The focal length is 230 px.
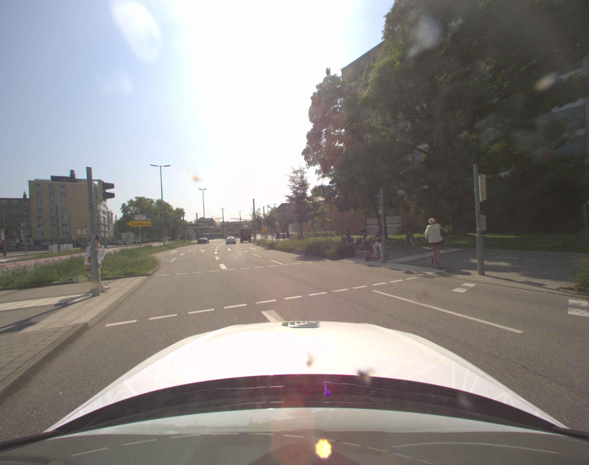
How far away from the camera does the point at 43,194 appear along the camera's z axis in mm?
80099

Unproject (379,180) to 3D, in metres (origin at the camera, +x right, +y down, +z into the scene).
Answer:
(6.16, -3.73, 16.77)

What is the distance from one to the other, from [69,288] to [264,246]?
23466 millimetres

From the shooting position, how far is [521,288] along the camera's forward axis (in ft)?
18.6

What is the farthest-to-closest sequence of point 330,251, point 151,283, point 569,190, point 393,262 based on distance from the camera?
point 569,190 > point 330,251 > point 393,262 > point 151,283

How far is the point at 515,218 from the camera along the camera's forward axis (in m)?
18.1

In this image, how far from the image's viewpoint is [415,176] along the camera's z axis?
1526 centimetres

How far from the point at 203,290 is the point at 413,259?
9.36 m

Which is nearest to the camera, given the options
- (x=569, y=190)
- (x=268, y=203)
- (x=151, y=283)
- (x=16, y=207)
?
(x=151, y=283)

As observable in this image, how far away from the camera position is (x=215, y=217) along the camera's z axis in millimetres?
57528

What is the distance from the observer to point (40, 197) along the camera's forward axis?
80099 millimetres

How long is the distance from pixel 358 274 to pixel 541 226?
18144 millimetres

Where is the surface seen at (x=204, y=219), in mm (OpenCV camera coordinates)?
(-21808, -3173, 56680)

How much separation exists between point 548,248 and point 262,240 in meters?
32.3

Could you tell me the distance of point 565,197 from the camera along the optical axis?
16.4m

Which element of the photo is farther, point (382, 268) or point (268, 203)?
point (268, 203)

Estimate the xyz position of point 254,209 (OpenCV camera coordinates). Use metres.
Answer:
(-10.40, -5.93, 60.52)

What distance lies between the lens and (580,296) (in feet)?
15.8

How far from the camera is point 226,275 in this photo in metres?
9.53

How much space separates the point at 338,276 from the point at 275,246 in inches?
680

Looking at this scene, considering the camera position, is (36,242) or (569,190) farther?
(36,242)

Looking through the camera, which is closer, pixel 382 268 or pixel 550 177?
pixel 382 268

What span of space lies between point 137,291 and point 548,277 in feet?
38.5
